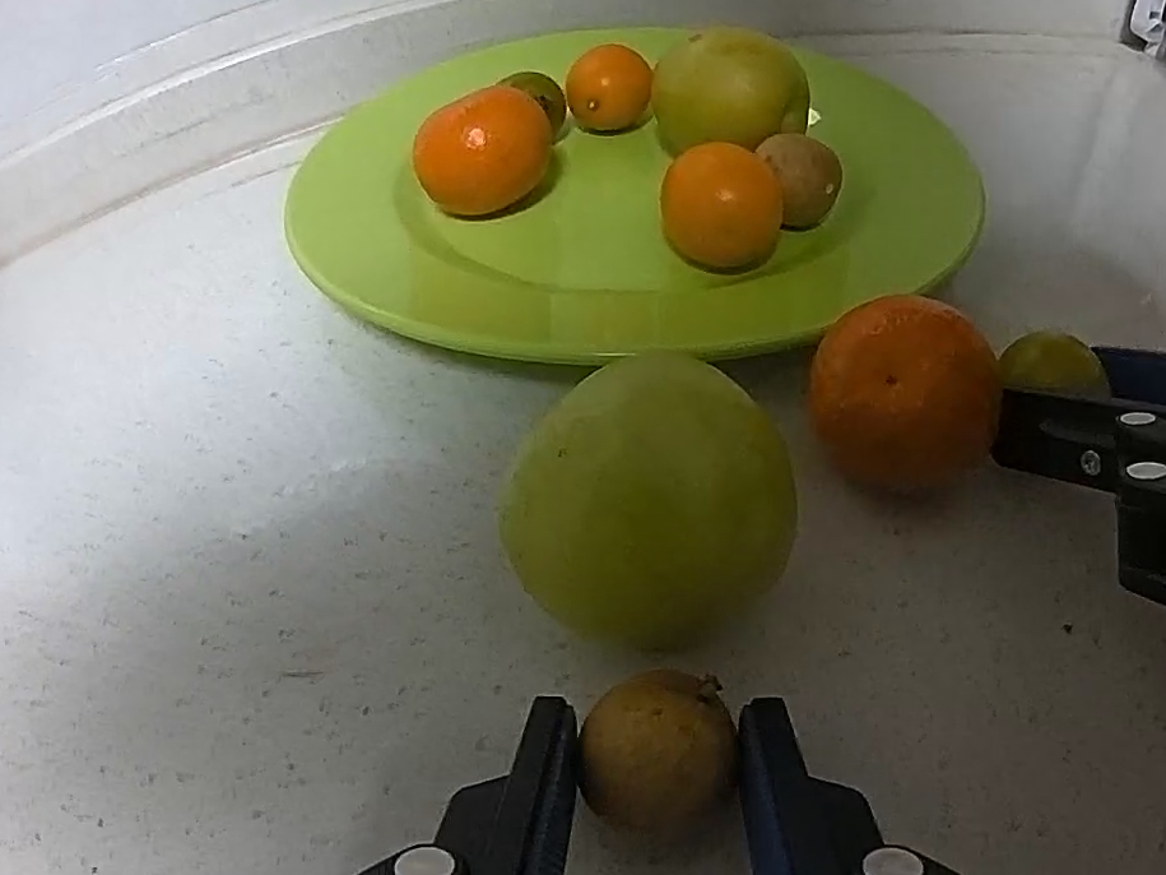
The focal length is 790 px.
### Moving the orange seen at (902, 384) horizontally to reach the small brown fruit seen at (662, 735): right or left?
left

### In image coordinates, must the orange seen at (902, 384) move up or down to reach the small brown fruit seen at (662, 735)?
down

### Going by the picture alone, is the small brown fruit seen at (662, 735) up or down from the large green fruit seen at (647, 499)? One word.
down

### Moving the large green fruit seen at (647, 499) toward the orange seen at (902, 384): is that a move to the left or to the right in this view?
right

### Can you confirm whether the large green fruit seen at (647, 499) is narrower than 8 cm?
Yes

